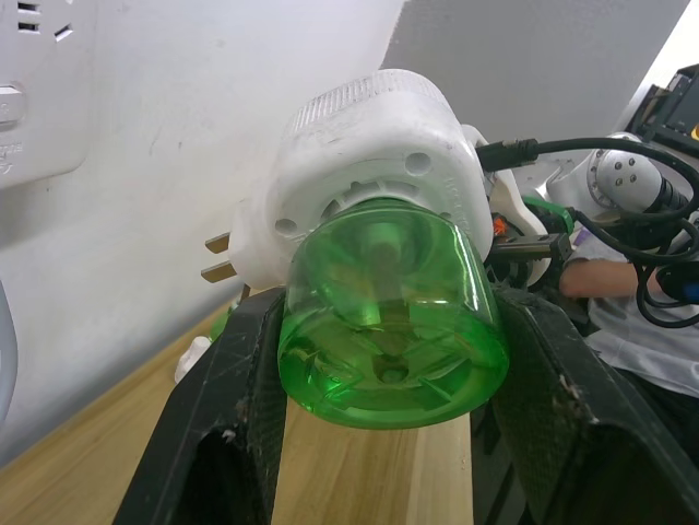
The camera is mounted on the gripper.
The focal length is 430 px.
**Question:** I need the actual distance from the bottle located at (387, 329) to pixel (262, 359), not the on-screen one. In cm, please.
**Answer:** They're about 2.1 cm apart.

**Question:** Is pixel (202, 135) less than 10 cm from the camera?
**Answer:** no

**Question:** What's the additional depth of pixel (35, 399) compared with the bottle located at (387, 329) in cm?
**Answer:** Close to 20.5 cm.

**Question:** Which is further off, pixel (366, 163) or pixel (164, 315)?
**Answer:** My answer is pixel (164, 315).

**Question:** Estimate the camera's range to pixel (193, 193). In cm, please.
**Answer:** Its depth is about 35.1 cm.

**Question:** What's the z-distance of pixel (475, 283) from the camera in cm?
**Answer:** I'd estimate 8.1 cm.

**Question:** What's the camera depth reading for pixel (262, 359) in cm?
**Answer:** 7.0 cm.

